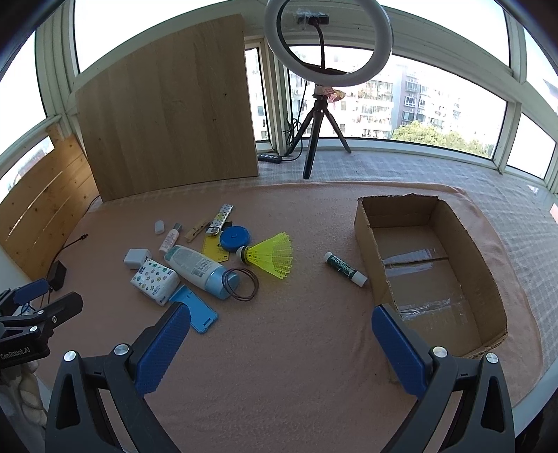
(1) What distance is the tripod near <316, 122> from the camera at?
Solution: 44.5 centimeters
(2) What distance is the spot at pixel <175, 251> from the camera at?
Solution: 32.7 centimeters
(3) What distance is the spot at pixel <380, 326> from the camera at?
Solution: 8.8 centimeters
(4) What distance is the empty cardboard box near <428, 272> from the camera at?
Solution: 26.8 centimeters
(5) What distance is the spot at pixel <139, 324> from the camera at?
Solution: 25.4 centimeters
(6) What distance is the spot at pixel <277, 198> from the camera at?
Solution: 43.6 centimeters
